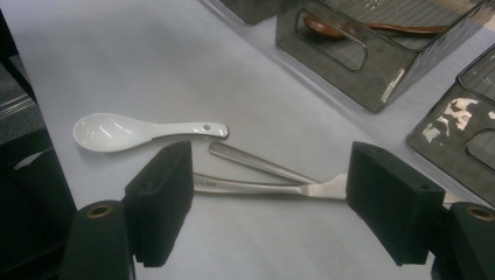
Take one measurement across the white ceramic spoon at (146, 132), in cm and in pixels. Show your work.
Physical span ≈ 13.3 cm
Opposite edges: (72, 132), (227, 132)
Span in the image = 227 − 72 = 155 px
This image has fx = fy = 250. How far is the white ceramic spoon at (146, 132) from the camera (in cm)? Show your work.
Depth = focal length × physical span ÷ span in the image = 250 × 13.3 ÷ 155 = 21.5 cm
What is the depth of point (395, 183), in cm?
7.2
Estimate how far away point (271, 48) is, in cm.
31.1
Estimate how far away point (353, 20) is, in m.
0.210
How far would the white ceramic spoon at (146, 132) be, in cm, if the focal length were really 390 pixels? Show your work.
Depth = focal length × physical span ÷ span in the image = 390 × 13.3 ÷ 155 = 33.5 cm
